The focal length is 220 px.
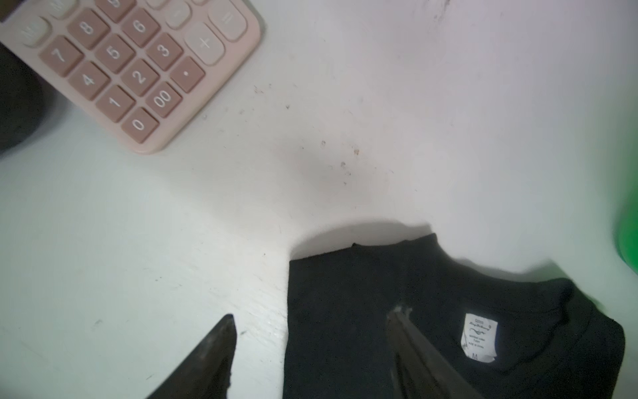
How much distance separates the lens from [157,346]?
164 mm

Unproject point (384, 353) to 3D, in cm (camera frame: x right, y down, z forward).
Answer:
(5.8, 12.2, 18.6)

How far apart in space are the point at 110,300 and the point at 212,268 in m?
0.07

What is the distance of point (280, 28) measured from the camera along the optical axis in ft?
0.55

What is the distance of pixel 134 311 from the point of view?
0.16m

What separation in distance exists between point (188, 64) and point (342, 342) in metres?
0.22

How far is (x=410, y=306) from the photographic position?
18.6cm

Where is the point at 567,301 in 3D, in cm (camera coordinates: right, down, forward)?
(23.0, 8.9, 20.3)

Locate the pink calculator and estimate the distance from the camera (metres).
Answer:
(131, 69), 0.138 metres

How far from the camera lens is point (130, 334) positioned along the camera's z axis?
161 mm

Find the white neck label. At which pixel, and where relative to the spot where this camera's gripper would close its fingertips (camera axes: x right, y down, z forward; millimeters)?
(479,336), offset (144, 64, 100)

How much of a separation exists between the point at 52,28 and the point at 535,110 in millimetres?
355

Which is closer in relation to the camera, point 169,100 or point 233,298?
point 169,100

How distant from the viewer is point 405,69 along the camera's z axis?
0.596 ft

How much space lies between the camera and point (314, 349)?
17.7 cm

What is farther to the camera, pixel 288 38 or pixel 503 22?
pixel 503 22

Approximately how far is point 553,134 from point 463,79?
0.327 feet

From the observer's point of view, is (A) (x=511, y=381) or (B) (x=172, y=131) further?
(A) (x=511, y=381)

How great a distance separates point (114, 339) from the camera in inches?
6.28
